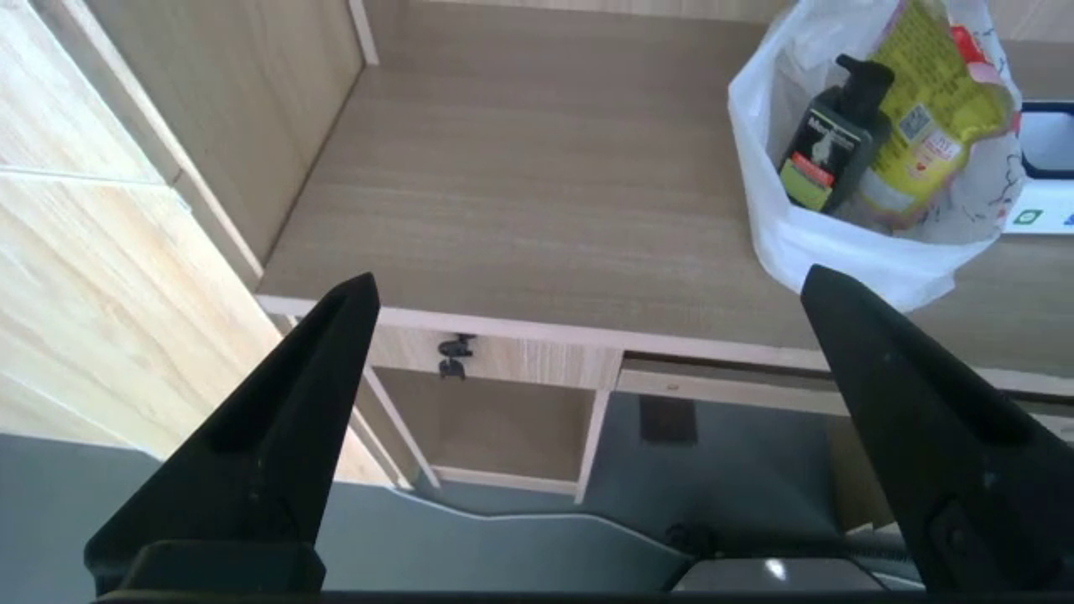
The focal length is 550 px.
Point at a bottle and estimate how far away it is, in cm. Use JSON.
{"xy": [844, 128], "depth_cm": 42.5}
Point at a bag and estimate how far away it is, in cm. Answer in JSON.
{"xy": [903, 262], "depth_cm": 37.1}
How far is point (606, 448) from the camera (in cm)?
107.9
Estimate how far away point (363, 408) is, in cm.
71.0
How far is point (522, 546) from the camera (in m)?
0.983
